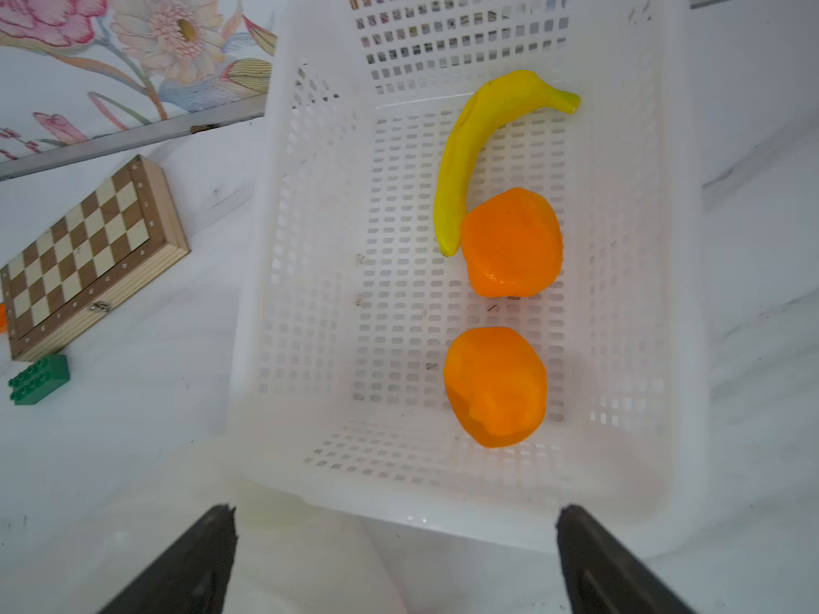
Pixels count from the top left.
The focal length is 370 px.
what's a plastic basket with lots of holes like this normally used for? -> storing or carrying things
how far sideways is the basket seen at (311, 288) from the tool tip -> 2.4 inches to the left.
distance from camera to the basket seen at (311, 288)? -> ~11.9 inches.
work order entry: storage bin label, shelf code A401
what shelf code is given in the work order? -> the shelf code is A401.
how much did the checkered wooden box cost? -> can't tell from the photo
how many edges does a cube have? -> twelve edges
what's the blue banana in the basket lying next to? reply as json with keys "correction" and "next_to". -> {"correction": "the banana is yellow, not blue", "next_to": "an orange rounded object"}
